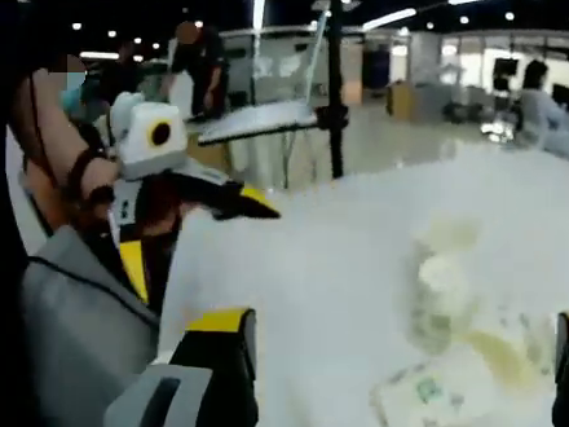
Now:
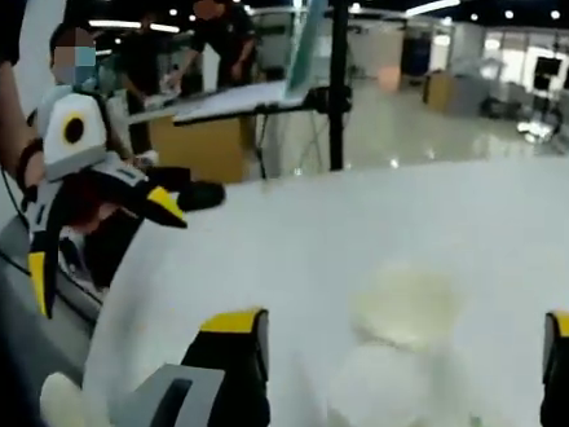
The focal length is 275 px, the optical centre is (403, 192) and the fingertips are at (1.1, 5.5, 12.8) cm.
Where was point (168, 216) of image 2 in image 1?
[264, 210]
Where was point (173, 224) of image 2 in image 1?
[269, 216]
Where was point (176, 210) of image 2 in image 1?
[270, 204]
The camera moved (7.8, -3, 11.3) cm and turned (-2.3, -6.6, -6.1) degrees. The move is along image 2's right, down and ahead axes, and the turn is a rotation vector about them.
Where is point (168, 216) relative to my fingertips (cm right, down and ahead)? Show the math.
Same point in image 1: (264, 210)
Lens distortion: too large to triangulate
Depth ≈ 16.7 cm
Right of the camera ≈ -19.6 cm
Down from the camera ≈ 2.0 cm
Offset = (right, down, depth) − fingertips = (-19.6, 2.0, 16.7) − (1.1, 5.5, 12.8) = (-20.7, -3.5, 3.9) cm
Between the fingers? no
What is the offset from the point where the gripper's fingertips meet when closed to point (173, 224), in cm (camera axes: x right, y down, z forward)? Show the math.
Same point in image 1: (269, 216)
Lens distortion: too large to triangulate
Depth ≈ 17.2 cm
Right of the camera ≈ -19.5 cm
Down from the camera ≈ 2.7 cm
Offset = (right, down, depth) − fingertips = (-19.5, 2.7, 17.2) − (1.1, 5.5, 12.8) = (-20.6, -2.8, 4.4) cm
Between the fingers? no
